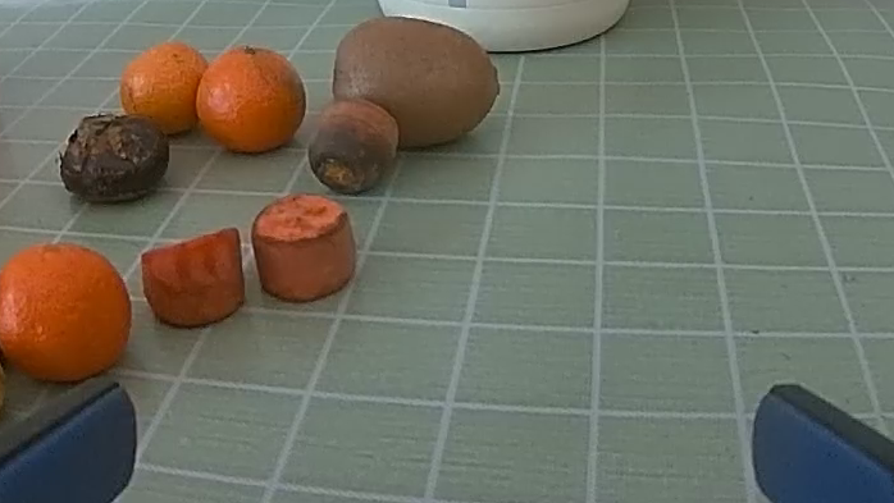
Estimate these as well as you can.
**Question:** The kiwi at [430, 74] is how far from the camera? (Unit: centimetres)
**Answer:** 34.6 centimetres.

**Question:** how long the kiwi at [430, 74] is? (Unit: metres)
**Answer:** 0.059 metres.

